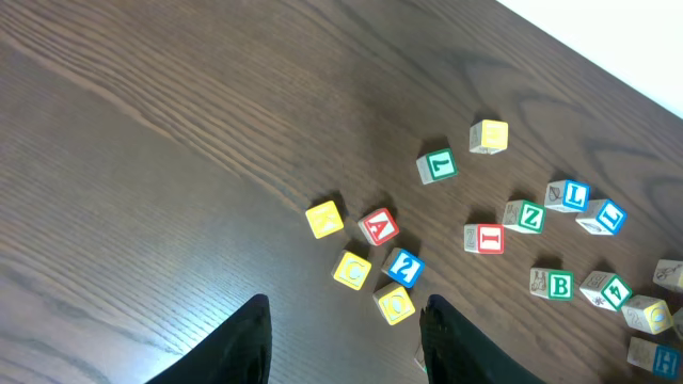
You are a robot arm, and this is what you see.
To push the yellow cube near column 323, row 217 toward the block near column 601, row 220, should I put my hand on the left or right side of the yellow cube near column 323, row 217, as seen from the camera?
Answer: left
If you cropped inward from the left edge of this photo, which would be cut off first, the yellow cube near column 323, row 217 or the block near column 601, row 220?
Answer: the yellow cube
